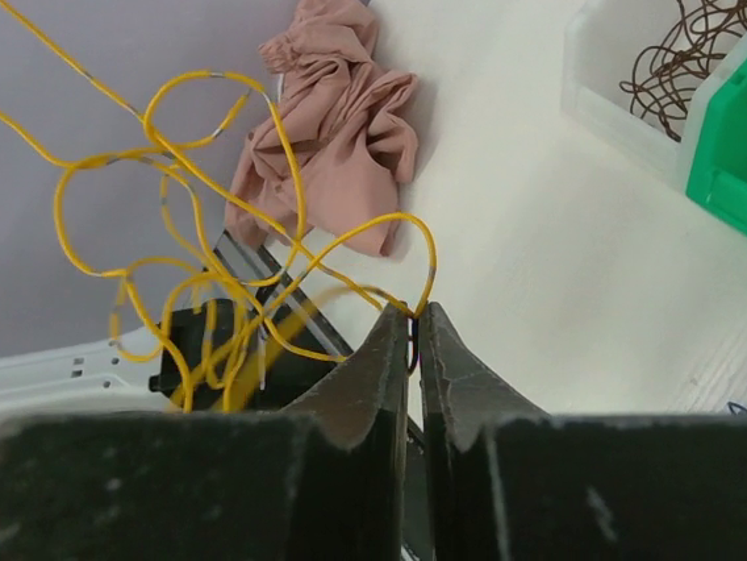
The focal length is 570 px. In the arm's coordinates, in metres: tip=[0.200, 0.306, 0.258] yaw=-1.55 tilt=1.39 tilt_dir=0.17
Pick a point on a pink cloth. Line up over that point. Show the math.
Pink cloth: pixel (354, 142)
Spot straight below the gripper: (703, 421)
Offset right in the picture: about -0.263 m
Offset up in the picture: about 0.295 m
Picture right, in the arm's axes = (cos(yaw), sin(yaw)) = (cos(-1.55), sin(-1.55)) = (0.021, -1.000)
Picture up, in the arm's axes = (-sin(yaw), cos(yaw)) = (1.000, 0.021)
Move = offset right * picture right + offset up * picture up = -0.263 * (0.021, -1.000) + 0.295 * (1.000, 0.021) = (0.289, 0.269) m
Goal = tip + move = (0.200, 0.306) + (0.289, 0.269) = (0.489, 0.575) m
Distance to move = sqrt(0.289^2 + 0.269^2) = 0.395 m
Lined up to begin with (within 0.02 m)? 0.395 >= 0.02, so no
